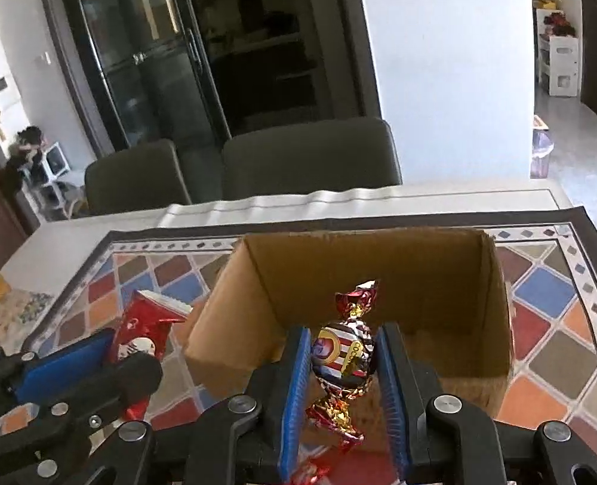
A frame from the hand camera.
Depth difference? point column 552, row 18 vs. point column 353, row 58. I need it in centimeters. 109 cm
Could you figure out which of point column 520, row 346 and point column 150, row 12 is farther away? Point column 150, row 12
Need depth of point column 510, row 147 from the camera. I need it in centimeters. 124 cm
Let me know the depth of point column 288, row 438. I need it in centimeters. 7 cm
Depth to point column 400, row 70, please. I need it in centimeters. 118 cm
